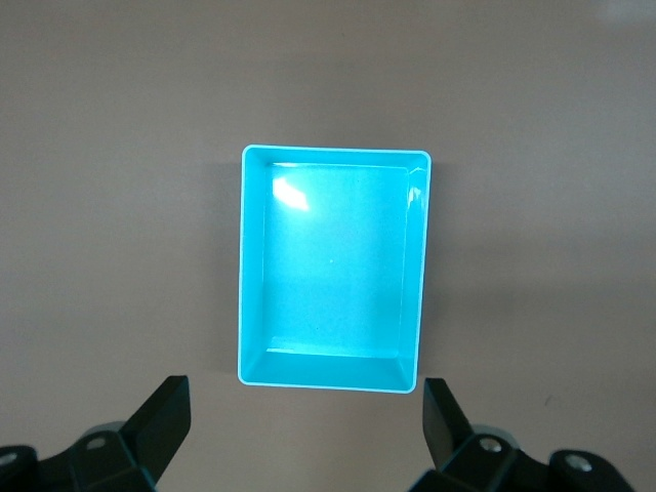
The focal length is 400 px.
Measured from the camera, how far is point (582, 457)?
9.8cm

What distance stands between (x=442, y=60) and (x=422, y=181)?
20.6 centimetres

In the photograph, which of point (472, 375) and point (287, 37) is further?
point (472, 375)

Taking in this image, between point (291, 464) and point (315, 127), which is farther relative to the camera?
point (291, 464)

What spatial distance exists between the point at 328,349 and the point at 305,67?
1.427ft

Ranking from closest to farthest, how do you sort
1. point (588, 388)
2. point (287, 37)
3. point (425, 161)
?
point (425, 161) < point (287, 37) < point (588, 388)

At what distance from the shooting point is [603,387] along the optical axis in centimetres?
62.9

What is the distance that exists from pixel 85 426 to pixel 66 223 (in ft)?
1.106

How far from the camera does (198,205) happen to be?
615 mm

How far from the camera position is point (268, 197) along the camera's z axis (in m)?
0.613

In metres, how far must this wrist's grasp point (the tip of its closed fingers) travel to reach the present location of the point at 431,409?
0.053

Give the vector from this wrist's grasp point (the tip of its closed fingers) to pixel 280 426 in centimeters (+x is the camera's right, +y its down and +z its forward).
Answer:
(-7.3, 22.6, 48.3)

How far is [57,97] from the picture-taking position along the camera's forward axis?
604 millimetres

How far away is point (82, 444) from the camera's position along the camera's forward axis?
10.6 centimetres

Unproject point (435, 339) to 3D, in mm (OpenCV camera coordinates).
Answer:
(164, 141, 627)

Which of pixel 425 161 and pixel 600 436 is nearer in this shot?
pixel 425 161

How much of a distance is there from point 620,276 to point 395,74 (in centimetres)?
46.7

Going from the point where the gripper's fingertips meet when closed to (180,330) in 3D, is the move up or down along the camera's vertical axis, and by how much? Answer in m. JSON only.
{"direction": "down", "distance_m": 0.066}

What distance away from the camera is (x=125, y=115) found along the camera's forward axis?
60.5cm

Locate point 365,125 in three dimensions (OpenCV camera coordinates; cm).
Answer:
(5.2, -18.8, 59.9)

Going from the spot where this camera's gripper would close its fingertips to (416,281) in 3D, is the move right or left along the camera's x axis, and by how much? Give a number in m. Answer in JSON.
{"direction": "right", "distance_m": 0.126}

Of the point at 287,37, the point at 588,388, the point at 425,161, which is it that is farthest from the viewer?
the point at 588,388

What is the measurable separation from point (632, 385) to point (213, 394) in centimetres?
67.2

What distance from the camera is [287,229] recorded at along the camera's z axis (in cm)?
61.6

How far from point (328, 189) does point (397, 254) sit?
0.146 metres

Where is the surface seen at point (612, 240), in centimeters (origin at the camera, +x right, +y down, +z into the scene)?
(43.3, -1.6, 60.7)

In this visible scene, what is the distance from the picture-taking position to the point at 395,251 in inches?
24.23
